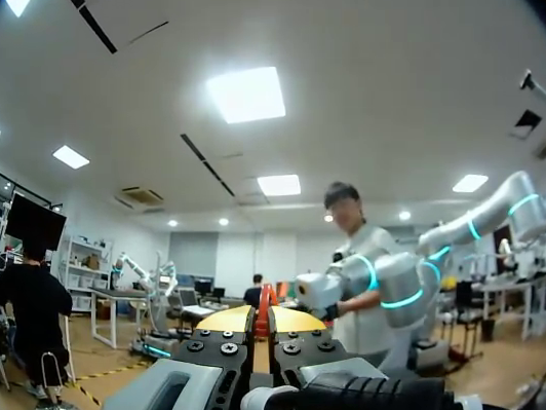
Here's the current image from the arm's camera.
What is the distance between the camera and the spot at pixel column 208, row 46?
Answer:
Approximately 1.26 m.
At what distance from the camera does the spot at pixel column 283, row 67 appear?
Answer:
Approximately 1.50 m.
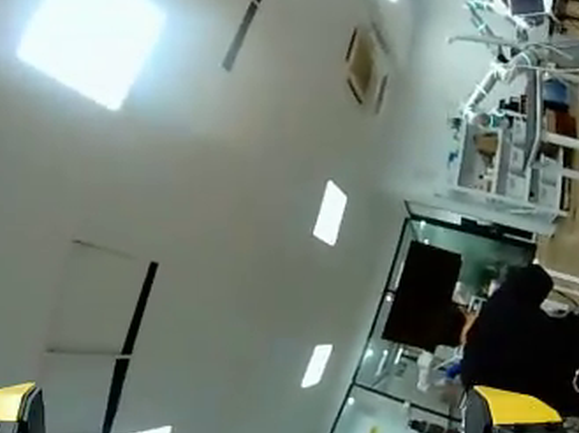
What is the distance between the camera and the spot at pixel column 284, row 305?
Answer:
Approximately 3.50 m.
At what distance from the camera does the spot at pixel column 208, row 213 appear?
Answer:
Approximately 2.35 m.
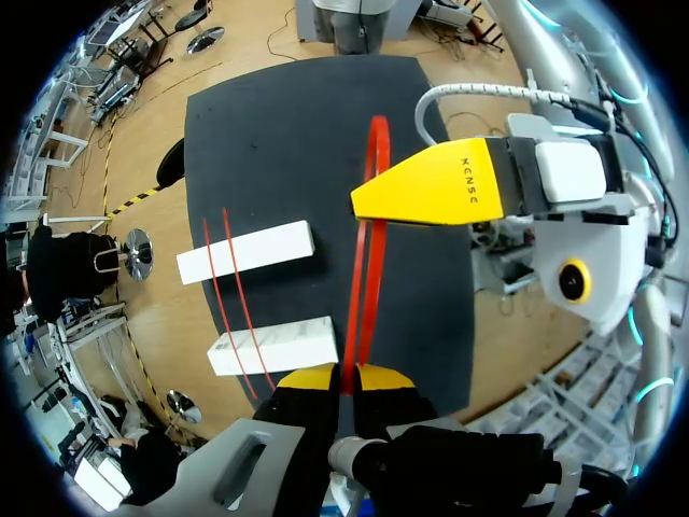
What is the distance between the camera and the spot at pixel column 350, row 401?
Answer:
Approximately 0.57 m.
At what distance from the camera does the spot at pixel column 393, row 154 appear?
Answer:
Approximately 0.49 m.
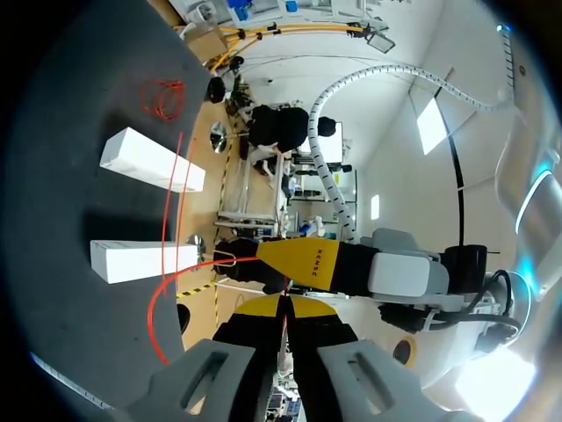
What is the distance between the camera and the spot at pixel column 173, row 314?
Answer:
Approximately 0.46 m.
At what distance from the camera does the spot at pixel column 407, row 227 appear?
Answer:
Approximately 2.55 m.
